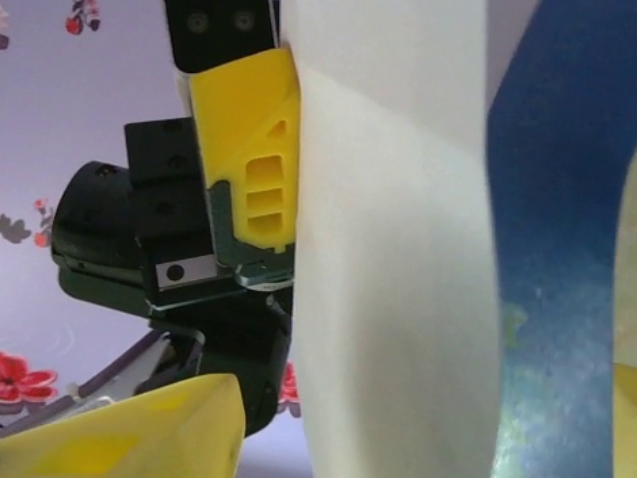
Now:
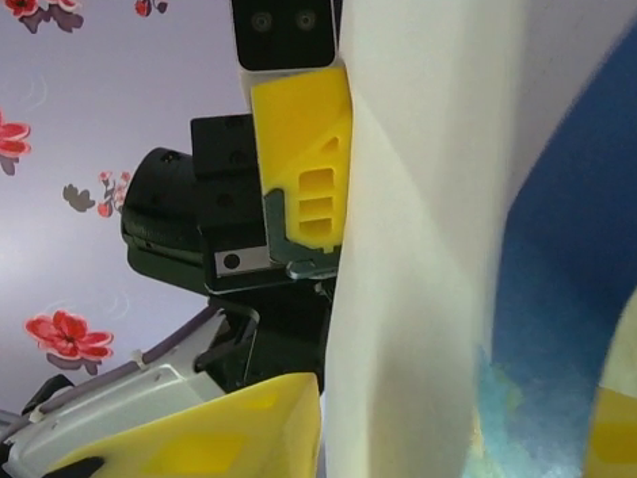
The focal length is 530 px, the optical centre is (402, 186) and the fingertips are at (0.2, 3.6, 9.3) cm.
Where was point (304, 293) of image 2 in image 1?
[253, 311]
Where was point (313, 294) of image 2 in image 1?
[264, 310]
